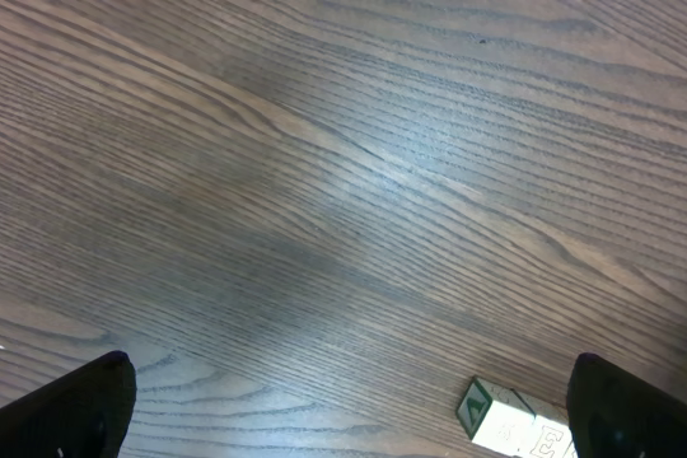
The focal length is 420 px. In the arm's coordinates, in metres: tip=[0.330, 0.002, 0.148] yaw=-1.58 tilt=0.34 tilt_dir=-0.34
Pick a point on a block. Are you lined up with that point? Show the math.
Block: at (494, 415)
Going straight down, the gripper lands at: (314, 250)
Gap right in the picture ≈ 0.105 m
Gap up in the picture ≈ -0.096 m
Picture right, in the arm's axes = (cos(yaw), sin(yaw)) = (cos(-1.58), sin(-1.58)) = (-0.009, -1.000)
Picture up, in the arm's axes = (-sin(yaw), cos(yaw)) = (1.000, -0.009)
Move = gap right × picture right + gap up × picture up = 0.105 × (-0.009, -1.000) + (-0.096) × (1.000, -0.009) = (-0.097, -0.104) m
Goal = tip + move = (0.330, 0.002) + (-0.097, -0.104) = (0.233, -0.102) m
Length of the move = √((-0.097)² + (-0.104)²) = 0.142 m
Lined up (within 0.02 m)? 0.142 ≥ 0.02, so no
